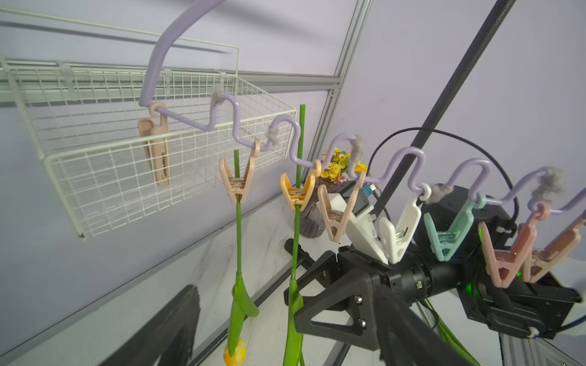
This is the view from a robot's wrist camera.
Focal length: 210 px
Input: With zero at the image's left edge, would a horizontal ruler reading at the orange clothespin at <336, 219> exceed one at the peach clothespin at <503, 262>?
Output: No.
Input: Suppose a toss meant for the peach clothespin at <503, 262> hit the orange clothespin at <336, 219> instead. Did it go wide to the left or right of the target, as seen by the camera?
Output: Left.
